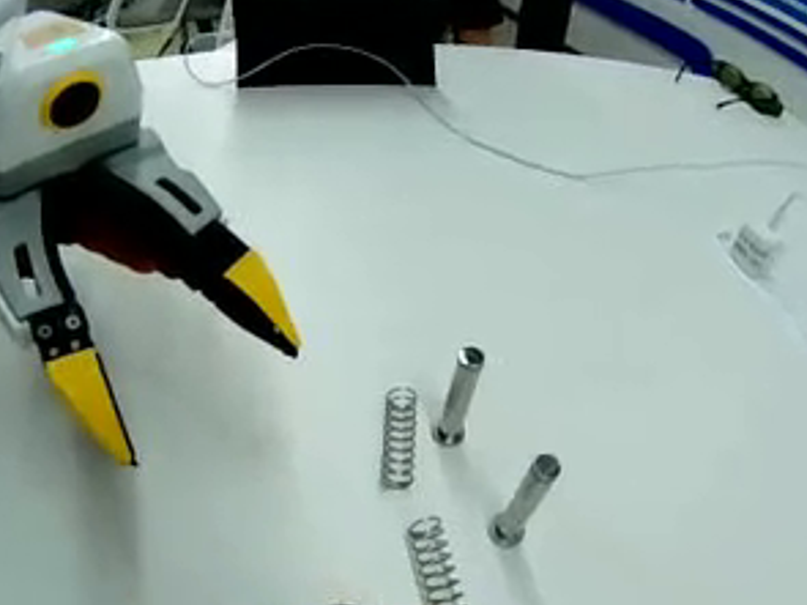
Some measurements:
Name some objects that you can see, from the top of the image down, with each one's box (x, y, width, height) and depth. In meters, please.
- dark green object: [711, 60, 74, 58]; 0.721 m
- white power adapter: [728, 194, 71, 88]; 0.383 m
- metal spring: [380, 386, 39, 104]; 0.290 m

